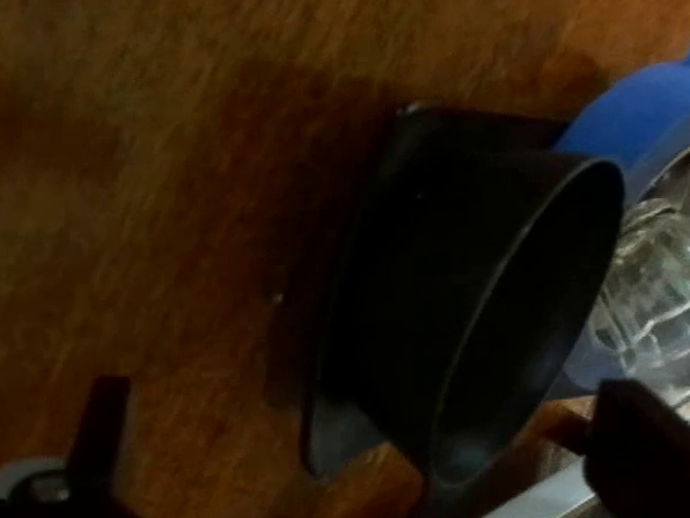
Input: How much further away from here is the surface at <265, 303> than the surface at <66, 304>?
A. 6.7 cm
B. 4.3 cm
C. 10.5 cm
D. 2.7 cm
Output: B
Input: Camera distance of the surface at <220, 422>?
A. 24.7 cm
B. 45.4 cm
Output: A
Input: Does the surface at <457, 480> fall at a range of less than 54 cm from the camera?
A. No
B. Yes
Output: B
Input: Tell me: the surface at <641, 415> or the surface at <651, 243>, which is nearer the camera?
A. the surface at <651, 243>
B. the surface at <641, 415>
Output: B
Input: Are the camera and the surface at <666, 77> separated by more than 12 cm?
A. Yes
B. No
Output: A
